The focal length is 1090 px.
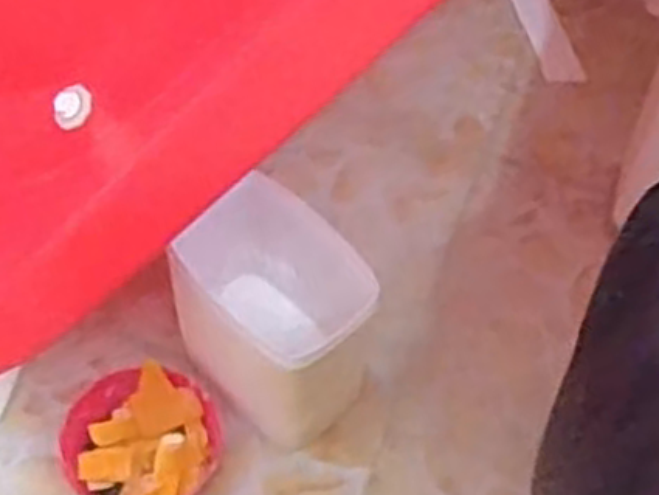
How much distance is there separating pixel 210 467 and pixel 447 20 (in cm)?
49.8

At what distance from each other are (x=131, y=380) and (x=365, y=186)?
0.285 metres

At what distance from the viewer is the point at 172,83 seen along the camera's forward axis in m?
0.916

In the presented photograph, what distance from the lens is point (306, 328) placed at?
894mm

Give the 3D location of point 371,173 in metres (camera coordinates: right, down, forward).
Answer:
(0.039, -0.069, 1.000)

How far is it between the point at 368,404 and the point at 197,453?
141 millimetres

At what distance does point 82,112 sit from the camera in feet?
3.130

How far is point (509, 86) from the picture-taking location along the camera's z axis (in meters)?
1.053

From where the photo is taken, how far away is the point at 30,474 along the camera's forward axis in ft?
2.778

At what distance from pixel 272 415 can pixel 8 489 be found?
0.206 m

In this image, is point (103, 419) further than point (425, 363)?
No

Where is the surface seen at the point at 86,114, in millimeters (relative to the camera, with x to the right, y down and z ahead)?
(-211, -116, 955)

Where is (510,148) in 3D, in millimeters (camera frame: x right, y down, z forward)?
(172, -94, 1021)

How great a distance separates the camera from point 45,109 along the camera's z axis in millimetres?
984

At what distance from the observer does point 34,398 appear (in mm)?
878

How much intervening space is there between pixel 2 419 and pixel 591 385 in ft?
1.734

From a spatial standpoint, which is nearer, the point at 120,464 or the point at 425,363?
the point at 120,464

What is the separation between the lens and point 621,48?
3.759 ft

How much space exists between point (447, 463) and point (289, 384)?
0.158 metres

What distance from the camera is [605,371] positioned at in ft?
1.635
